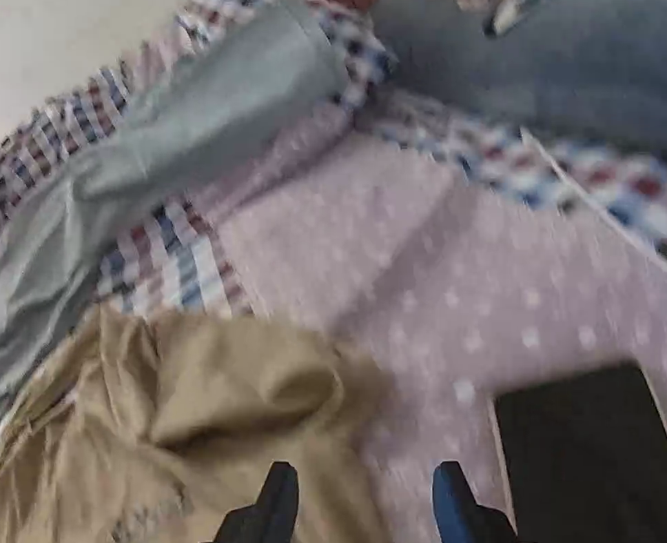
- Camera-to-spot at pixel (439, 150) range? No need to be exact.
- 0.45 meters.
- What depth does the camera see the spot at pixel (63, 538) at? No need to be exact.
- 0.23 meters.
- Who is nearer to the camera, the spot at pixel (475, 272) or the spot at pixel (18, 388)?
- The spot at pixel (475, 272).
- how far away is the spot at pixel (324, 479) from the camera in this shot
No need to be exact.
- 0.18 meters.
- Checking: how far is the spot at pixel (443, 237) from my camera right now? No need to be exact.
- 0.33 meters.
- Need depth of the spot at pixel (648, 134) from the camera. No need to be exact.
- 0.25 meters.
